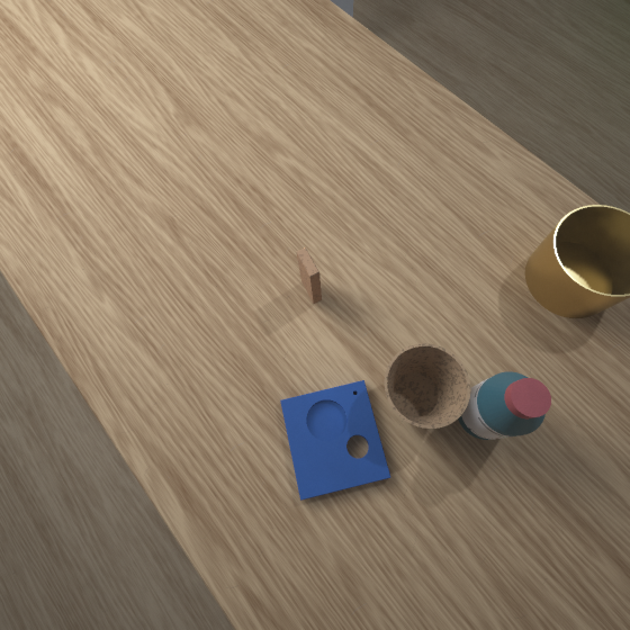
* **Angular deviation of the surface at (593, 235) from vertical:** 2°
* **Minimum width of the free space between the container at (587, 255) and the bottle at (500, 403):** 11 cm
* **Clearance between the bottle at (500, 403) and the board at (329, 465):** 8 cm
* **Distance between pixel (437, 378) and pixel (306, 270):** 17 cm
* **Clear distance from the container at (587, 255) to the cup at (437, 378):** 13 cm
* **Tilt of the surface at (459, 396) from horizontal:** 78°
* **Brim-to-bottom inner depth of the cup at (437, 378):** 6 cm
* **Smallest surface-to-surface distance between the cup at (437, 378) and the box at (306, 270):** 10 cm
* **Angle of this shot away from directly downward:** 19°
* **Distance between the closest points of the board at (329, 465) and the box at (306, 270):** 10 cm
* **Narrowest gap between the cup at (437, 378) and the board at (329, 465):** 2 cm
